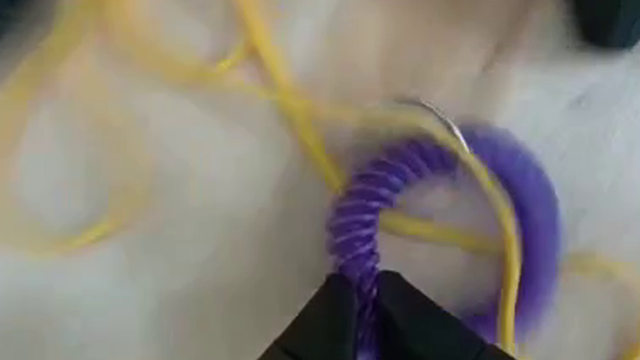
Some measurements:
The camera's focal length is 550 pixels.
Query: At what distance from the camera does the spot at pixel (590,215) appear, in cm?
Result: 12.7 centimeters
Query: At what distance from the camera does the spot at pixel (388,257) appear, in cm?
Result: 11.9 centimeters
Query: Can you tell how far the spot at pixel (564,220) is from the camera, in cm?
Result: 12.6 centimeters
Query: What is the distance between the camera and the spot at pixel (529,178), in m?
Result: 0.124 meters
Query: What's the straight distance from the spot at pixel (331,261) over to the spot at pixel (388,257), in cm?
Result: 1.3 centimeters
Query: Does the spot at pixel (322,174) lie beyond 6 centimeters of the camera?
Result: yep
